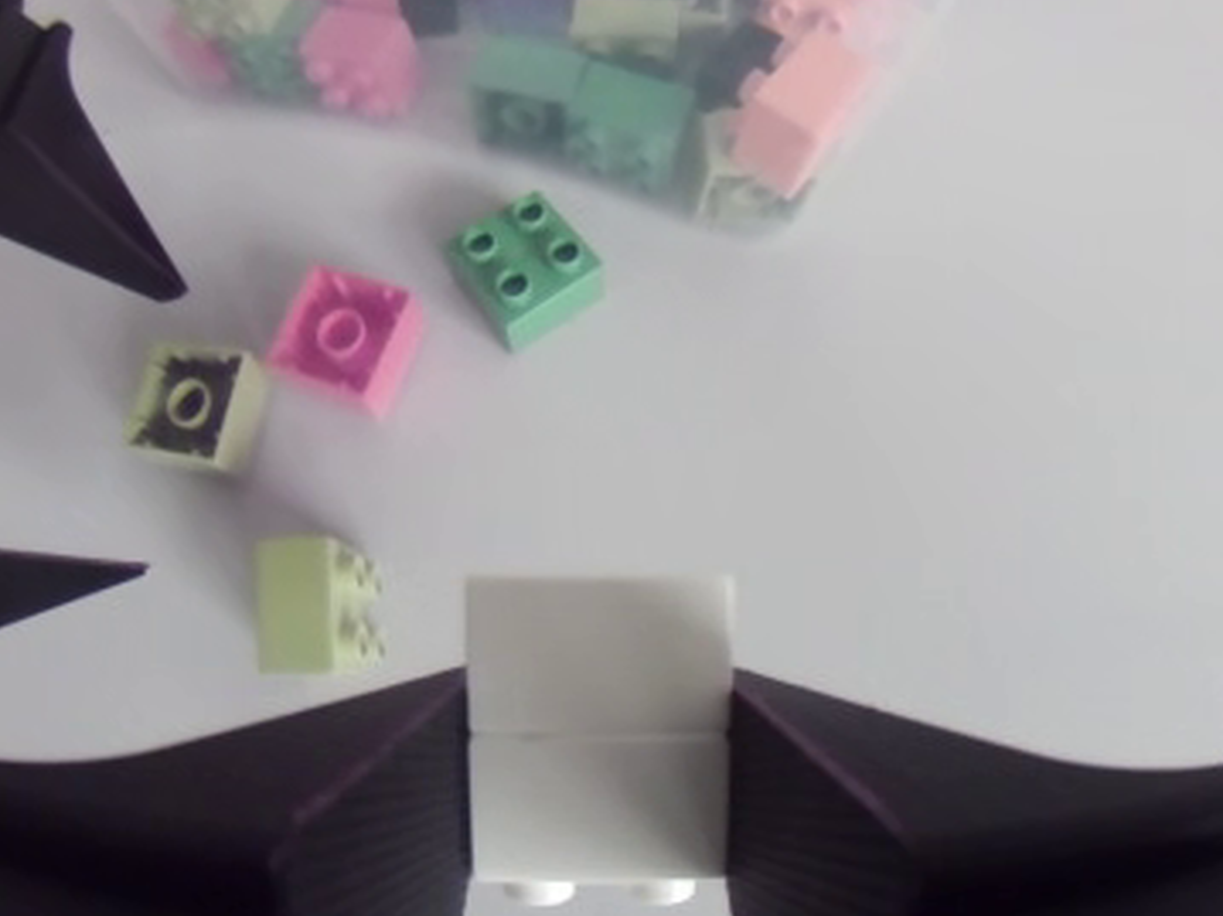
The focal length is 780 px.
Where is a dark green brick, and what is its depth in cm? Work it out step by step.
Position in the image: (529, 270)
Endpoints: (477, 299), (576, 233)
Apparent span = √((576 - 477)² + (299 - 233)²) = 119 px
True span ≈ 3.1 cm
Distance = focal length × true span / apparent span = 780 × 3.1 / 119 = 20.3 cm
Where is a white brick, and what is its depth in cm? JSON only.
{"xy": [601, 757], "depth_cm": 8.4}
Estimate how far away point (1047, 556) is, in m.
0.199
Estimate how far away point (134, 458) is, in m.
0.202
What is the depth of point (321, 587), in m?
0.164
